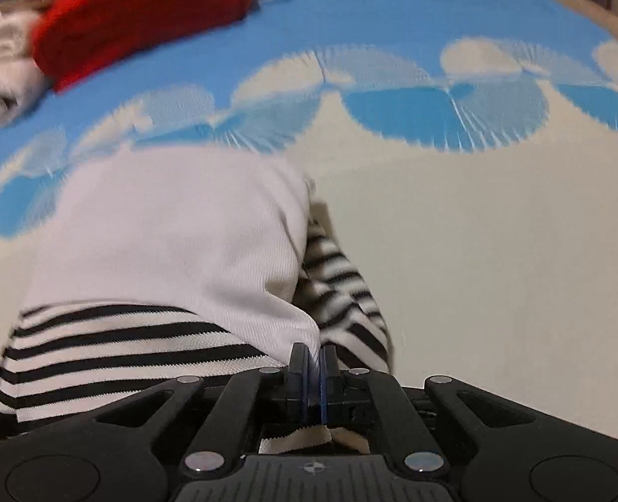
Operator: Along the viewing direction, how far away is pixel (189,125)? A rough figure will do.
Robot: 47 centimeters, roughly.
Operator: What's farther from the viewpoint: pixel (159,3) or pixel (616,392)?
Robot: It would be pixel (159,3).
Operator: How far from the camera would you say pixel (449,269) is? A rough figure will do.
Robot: Pixel (449,269) sits about 26 centimeters away.
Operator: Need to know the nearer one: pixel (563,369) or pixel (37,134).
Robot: That would be pixel (563,369).
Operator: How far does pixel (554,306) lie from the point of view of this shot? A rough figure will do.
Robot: 22 centimeters.
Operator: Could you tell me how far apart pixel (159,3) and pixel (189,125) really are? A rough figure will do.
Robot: That's roughly 47 centimeters.
